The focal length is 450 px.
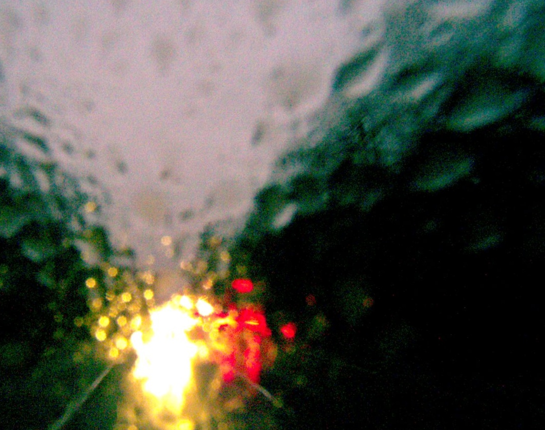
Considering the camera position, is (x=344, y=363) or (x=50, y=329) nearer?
(x=344, y=363)

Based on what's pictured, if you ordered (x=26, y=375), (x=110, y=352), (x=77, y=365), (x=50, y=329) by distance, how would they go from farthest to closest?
(x=50, y=329) → (x=110, y=352) → (x=77, y=365) → (x=26, y=375)

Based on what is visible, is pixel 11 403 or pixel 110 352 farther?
pixel 110 352

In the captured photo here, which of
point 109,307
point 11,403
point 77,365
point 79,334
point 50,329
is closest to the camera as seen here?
point 11,403

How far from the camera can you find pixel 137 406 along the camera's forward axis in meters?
7.19

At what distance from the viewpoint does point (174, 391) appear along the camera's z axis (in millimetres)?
8464

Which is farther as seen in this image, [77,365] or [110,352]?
[110,352]

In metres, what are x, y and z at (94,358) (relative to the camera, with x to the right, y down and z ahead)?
(-6.78, 5.36, 15.91)

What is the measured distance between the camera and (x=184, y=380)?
9.89 metres

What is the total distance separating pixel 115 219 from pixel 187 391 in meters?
48.6

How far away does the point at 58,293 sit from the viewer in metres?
39.9

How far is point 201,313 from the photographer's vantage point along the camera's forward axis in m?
48.0

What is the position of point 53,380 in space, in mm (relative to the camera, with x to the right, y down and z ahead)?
(-5669, 4175, 10362)

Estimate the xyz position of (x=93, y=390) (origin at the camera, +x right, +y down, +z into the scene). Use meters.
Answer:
(-3.76, 3.65, 8.64)

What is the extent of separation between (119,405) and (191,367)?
16.9 feet

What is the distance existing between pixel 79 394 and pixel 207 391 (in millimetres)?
2640

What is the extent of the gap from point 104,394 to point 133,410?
1746 mm

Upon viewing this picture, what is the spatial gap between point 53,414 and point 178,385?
306 centimetres

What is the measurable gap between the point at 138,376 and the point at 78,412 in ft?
13.9

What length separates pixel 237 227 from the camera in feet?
269

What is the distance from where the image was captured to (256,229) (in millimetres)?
55933

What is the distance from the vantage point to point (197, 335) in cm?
4725

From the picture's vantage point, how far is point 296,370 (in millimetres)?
11982
